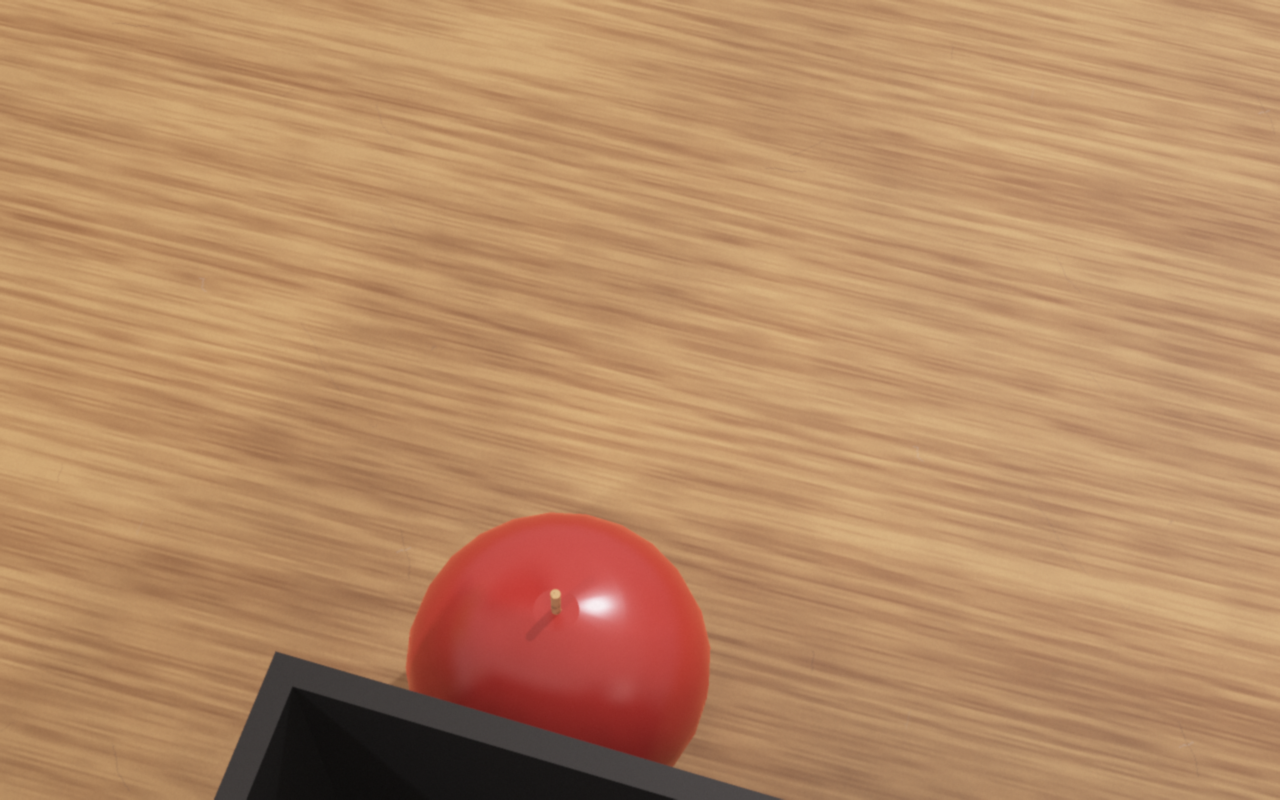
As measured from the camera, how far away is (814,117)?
641 mm

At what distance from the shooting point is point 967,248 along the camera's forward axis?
616 mm

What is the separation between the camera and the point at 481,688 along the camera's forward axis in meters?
0.47

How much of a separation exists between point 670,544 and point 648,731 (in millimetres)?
97

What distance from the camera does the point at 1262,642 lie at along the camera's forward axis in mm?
551

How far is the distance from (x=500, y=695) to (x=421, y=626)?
0.03 m

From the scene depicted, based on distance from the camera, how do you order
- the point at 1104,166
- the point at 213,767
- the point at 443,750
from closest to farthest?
the point at 443,750 < the point at 213,767 < the point at 1104,166

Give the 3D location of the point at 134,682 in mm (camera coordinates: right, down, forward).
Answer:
(-144, 81, 538)

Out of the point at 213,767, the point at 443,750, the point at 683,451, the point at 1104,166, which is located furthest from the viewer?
the point at 1104,166

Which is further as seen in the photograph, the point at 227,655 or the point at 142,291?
the point at 142,291

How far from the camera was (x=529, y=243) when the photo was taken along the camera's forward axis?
2.014 ft

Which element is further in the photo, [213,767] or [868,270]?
[868,270]

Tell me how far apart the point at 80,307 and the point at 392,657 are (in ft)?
0.52

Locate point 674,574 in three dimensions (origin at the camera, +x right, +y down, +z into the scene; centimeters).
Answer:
(0.9, 4.6, 49.7)

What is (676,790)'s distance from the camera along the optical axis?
40.3cm

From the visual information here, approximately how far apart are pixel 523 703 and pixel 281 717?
0.07 meters

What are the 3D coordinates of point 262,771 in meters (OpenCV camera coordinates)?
(-0.081, 0.080, 0.407)

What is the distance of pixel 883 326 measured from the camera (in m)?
0.60

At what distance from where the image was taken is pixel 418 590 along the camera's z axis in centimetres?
55.4

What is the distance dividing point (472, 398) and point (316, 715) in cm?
17.6

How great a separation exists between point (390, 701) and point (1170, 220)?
33.6 centimetres

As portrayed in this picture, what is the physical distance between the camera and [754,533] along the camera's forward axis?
1.854 feet
